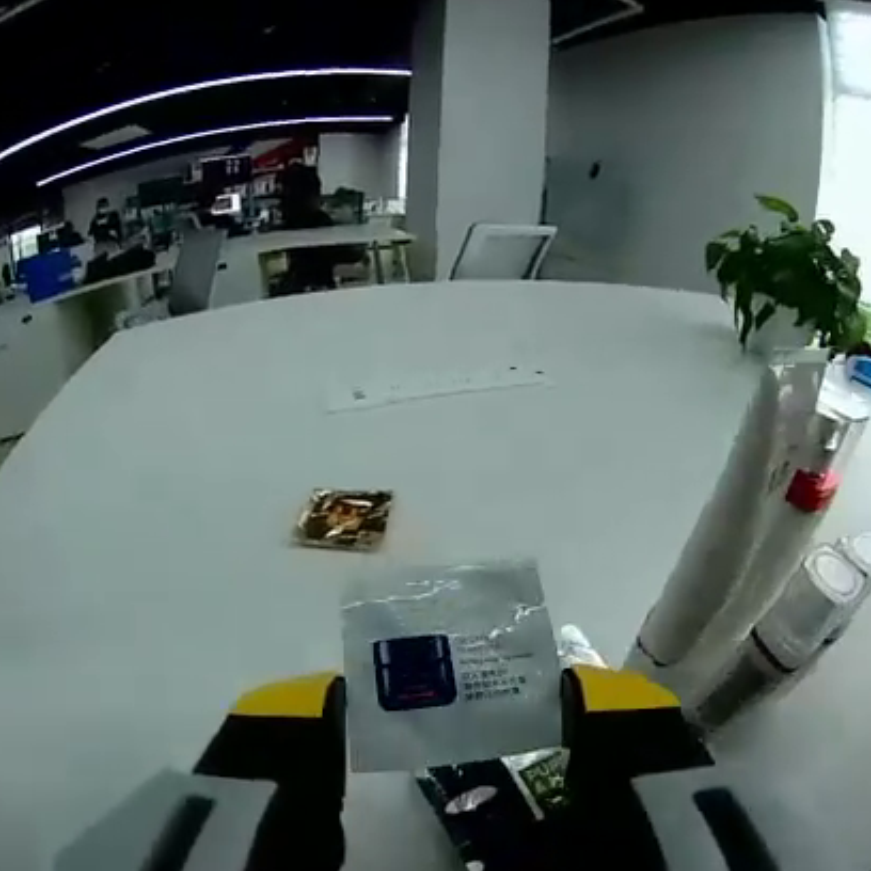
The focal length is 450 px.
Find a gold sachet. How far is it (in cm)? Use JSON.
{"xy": [344, 517], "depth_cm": 32.4}
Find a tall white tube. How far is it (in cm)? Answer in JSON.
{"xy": [720, 524], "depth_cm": 14.4}
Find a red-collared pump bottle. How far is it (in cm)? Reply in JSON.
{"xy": [810, 479], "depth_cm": 15.2}
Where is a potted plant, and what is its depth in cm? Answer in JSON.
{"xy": [790, 276], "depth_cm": 60.2}
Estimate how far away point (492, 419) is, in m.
0.46
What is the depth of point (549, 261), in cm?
350.3
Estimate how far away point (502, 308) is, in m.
0.84
